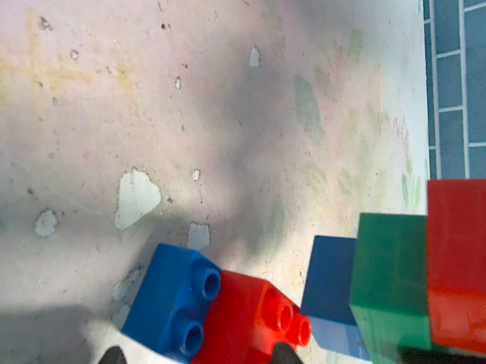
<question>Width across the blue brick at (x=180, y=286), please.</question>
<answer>Probably around 2.3 cm.</answer>
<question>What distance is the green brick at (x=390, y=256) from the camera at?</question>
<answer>About 10.1 cm.</answer>
